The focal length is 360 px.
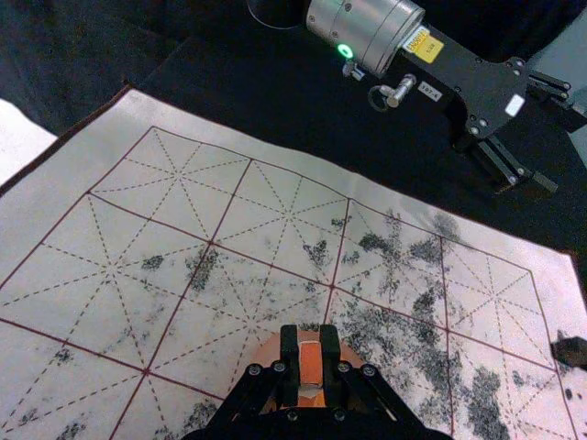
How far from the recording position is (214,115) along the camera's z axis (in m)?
0.367

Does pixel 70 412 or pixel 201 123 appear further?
pixel 201 123

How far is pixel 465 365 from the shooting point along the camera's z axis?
0.269 m

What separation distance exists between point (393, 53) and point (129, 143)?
0.749ft

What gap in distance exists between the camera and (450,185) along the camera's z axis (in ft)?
1.325

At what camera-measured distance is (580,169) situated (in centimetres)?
51.8

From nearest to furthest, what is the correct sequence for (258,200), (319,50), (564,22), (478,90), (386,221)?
(478,90), (258,200), (386,221), (319,50), (564,22)

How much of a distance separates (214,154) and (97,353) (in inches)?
7.47

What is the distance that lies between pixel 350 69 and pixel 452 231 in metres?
0.185

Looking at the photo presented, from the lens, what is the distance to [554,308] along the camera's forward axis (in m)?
0.331

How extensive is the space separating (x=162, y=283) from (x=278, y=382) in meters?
0.135

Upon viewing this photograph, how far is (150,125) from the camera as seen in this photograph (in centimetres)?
33.4

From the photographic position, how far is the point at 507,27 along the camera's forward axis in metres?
0.714

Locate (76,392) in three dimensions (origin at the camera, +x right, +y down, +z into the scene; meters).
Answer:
(-0.116, 0.093, 0.193)

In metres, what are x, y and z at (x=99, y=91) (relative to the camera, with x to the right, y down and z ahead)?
(-0.458, -0.309, 0.856)

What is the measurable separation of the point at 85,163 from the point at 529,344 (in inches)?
15.42

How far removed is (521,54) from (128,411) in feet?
2.988

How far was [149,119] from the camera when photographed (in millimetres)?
338

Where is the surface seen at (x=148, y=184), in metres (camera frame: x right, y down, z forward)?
(-0.116, -0.029, 0.291)

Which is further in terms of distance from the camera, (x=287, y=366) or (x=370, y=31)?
(x=370, y=31)

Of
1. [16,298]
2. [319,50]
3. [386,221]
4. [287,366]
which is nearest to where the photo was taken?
[287,366]

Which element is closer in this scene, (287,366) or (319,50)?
(287,366)

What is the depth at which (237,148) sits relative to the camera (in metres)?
0.345
